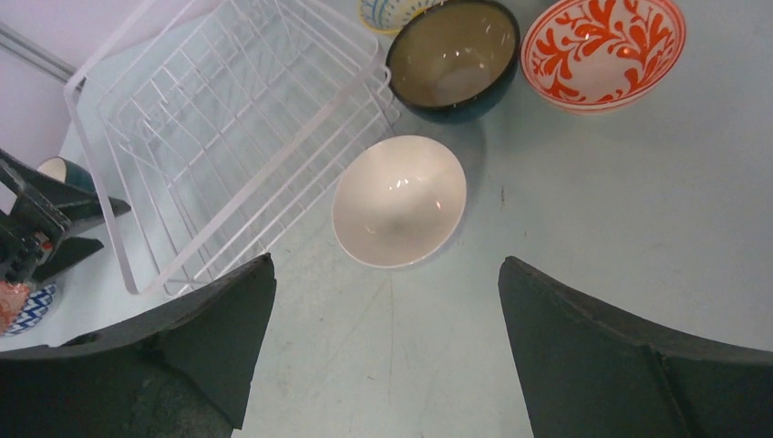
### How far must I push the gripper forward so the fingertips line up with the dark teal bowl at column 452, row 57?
28 centimeters forward.

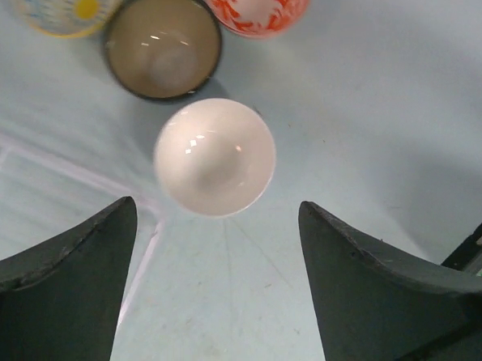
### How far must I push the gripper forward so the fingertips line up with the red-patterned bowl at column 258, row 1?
34 centimeters forward.

